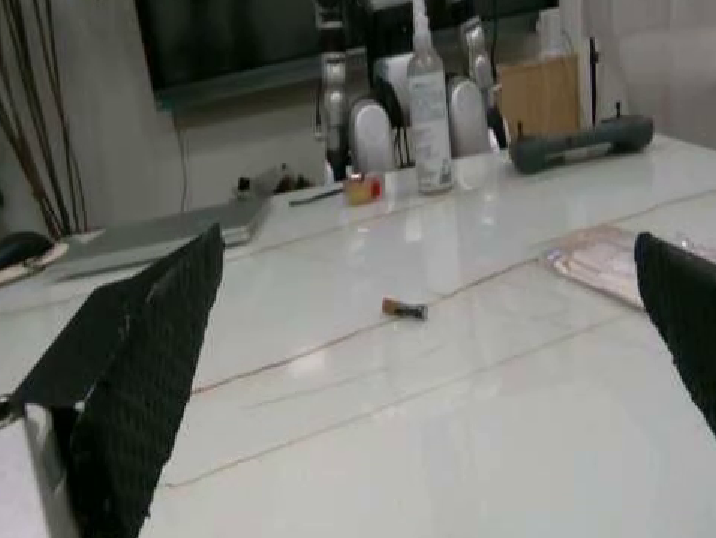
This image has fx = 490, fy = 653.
Q1. What's the camera's distance to the point at x=289, y=78, in millimeters? Roughly is fine. Answer in JSON.
A1. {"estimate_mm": 2326}

Q2. How far back from the lens is the point at x=283, y=372, in millimeters? Roughly is fine. Answer in JSON.
A2. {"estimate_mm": 412}

Q3. How far back from the lens is the point at x=495, y=372, in millimeters? Roughly is fine. Answer in JSON.
A3. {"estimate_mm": 352}

Q4. depth of the point at x=544, y=439
[millimeters] Roughly is fine. Answer in JSON.
A4. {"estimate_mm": 289}

Q5. Is the point at x=238, y=86 nearer to the camera than the point at x=333, y=69, or the other way round? Answer in JSON.
A5. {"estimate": "point at x=333, y=69"}

Q6. Taking depth into account, what's the distance between the point at x=161, y=143 and the point at x=495, y=372, in millimeters? Roughly is fine. Answer in JSON.
A6. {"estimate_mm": 2530}

Q7. Quick one: depth of the point at x=161, y=143, in millimeters? Roughly is fine. Answer in JSON.
A7. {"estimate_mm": 2546}

